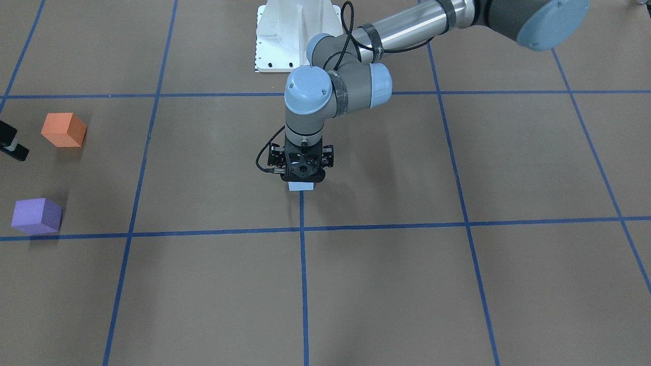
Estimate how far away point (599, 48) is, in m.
1.128
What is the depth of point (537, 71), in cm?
107.3
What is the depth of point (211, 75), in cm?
101.0
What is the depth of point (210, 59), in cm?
103.1
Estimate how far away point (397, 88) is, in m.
1.023
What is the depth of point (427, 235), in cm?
84.4
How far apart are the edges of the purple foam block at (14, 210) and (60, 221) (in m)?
0.085
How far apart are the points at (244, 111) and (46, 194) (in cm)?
51.6
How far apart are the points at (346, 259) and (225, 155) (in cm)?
40.9
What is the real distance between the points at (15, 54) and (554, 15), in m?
1.351
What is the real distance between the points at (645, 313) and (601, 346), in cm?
13.9
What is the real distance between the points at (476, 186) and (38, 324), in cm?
103.5
